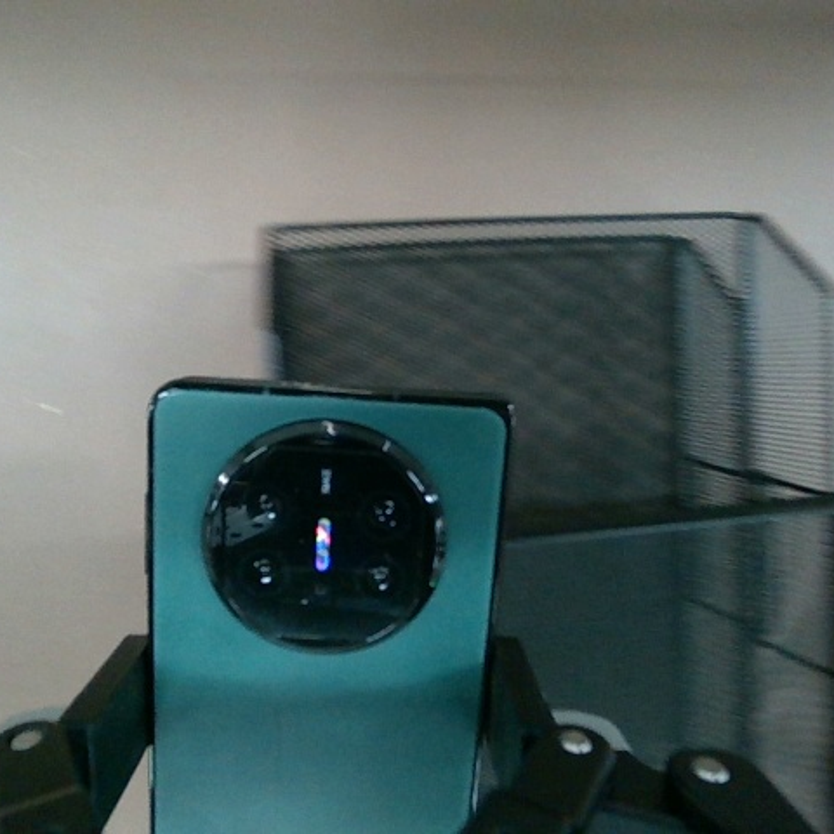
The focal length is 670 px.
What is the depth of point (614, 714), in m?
0.42
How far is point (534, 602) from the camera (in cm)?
40.5
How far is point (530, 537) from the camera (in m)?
0.24
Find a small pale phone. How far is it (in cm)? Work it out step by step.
Position in the image: (322, 522)
Endpoints: (149, 605), (489, 613)
Apparent span = √((489 - 149)² + (613 - 605)²) = 340 px
Real span ≈ 6.7 cm
Depth = focal length × real span / apparent span = 670 × 6.7 / 340 = 13.2 cm
